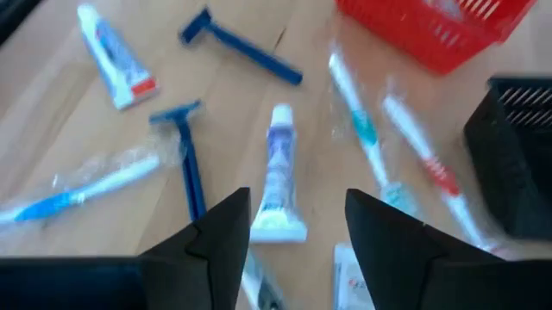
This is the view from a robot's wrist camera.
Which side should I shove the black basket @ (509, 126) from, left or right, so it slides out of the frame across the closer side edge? left
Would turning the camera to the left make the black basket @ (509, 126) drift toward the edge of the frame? yes
